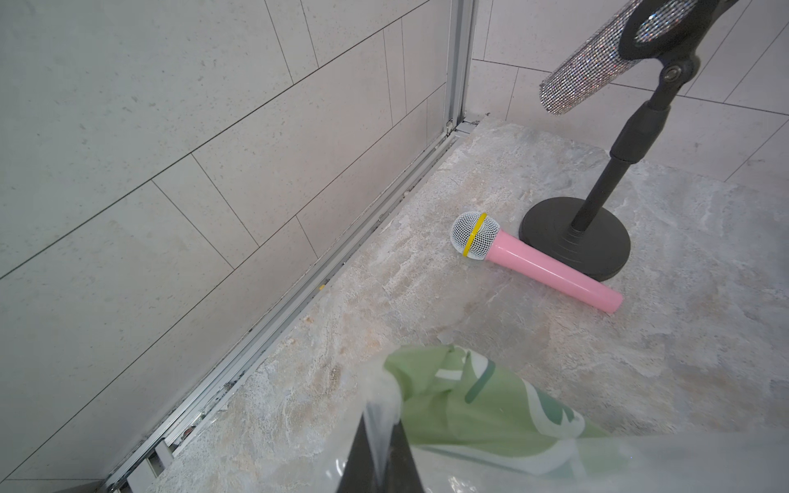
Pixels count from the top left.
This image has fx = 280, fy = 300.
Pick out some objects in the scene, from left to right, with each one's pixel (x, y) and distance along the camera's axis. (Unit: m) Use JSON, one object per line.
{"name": "pink toy microphone", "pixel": [476, 236], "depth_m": 0.298}
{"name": "black microphone stand", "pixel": [584, 236], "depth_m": 0.308}
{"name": "silver glitter microphone", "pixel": [599, 61], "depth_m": 0.219}

